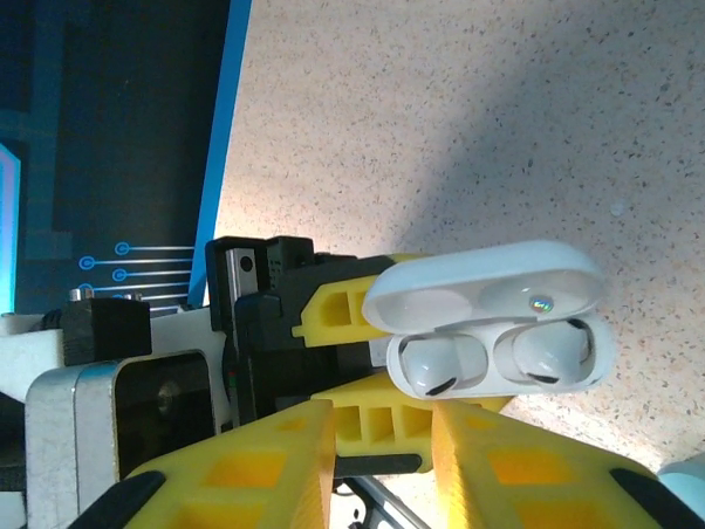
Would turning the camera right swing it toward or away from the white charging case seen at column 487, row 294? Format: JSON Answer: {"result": "toward"}
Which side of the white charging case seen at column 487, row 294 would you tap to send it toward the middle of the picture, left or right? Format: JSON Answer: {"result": "right"}
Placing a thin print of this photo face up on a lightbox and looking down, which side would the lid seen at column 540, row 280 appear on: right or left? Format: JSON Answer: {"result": "right"}
